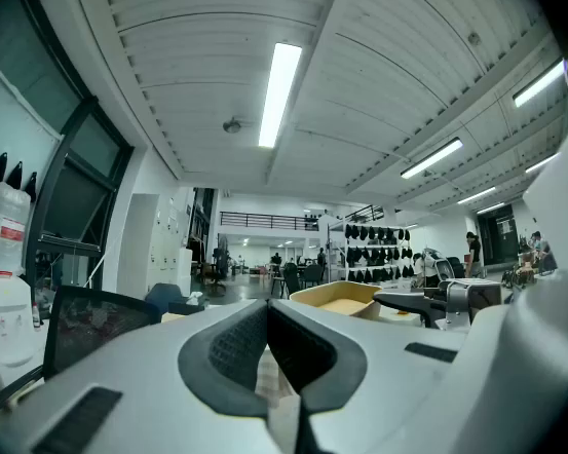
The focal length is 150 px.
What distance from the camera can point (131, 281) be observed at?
147.1 centimetres

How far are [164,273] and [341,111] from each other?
3784 millimetres

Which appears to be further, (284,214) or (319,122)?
(284,214)

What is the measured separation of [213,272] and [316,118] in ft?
17.387

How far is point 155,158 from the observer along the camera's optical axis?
213.4 centimetres

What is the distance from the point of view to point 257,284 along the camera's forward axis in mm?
5517

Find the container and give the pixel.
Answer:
[334, 297]

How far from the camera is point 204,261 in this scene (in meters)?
4.972

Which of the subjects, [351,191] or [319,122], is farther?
[351,191]

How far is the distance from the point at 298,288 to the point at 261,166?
2.876 m

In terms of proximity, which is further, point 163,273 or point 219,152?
point 219,152

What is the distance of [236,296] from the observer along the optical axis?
13.388 feet

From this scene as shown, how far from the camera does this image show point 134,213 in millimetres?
1641

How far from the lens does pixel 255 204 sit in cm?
569.3

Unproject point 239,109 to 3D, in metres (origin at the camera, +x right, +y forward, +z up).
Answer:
(-0.615, 1.888, 1.736)

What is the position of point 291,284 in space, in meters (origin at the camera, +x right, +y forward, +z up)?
(0.168, 3.274, -1.242)

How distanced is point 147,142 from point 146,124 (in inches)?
12.18

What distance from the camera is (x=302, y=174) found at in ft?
12.395
